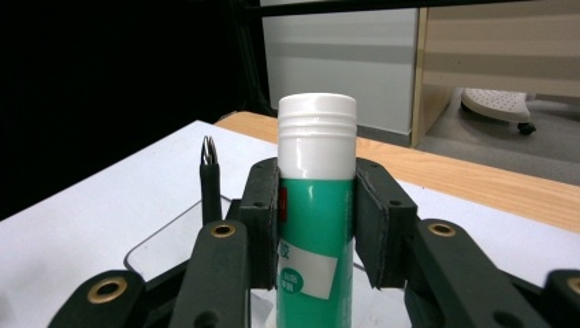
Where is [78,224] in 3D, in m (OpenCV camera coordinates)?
(-0.247, 0.072, 0.345)

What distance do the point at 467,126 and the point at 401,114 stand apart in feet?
1.479

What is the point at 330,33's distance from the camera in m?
1.401

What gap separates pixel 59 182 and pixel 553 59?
183.7cm

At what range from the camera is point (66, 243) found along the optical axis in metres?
0.322

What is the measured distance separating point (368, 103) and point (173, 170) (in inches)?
48.64

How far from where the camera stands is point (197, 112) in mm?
1548

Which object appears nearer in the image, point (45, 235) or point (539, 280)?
point (539, 280)

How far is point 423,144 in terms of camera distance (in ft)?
4.933

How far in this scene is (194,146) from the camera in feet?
1.521

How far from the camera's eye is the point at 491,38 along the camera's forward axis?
1.070m

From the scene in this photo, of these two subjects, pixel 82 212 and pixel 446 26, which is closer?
pixel 82 212

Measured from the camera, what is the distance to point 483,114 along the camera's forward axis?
1.538 m

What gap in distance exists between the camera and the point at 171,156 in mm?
447

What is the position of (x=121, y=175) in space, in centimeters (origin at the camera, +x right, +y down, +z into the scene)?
(-24.1, 1.7, 42.3)

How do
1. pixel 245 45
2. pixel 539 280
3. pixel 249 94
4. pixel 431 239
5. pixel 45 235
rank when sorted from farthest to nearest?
pixel 249 94, pixel 245 45, pixel 45 235, pixel 539 280, pixel 431 239

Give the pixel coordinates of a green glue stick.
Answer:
[315, 205]

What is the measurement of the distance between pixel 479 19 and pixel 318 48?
27.12 inches
